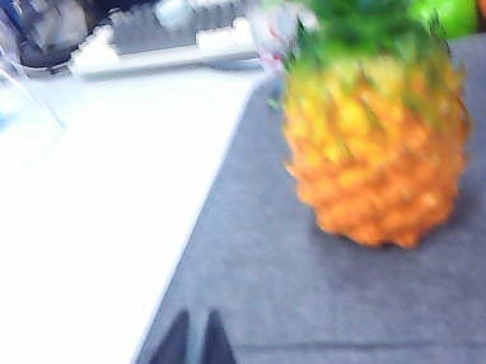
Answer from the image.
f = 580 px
**Measure the sideways offset of the pineapple from the jaws. [cm]**
right: 7

**Range to the pineapple? [cm]**
28

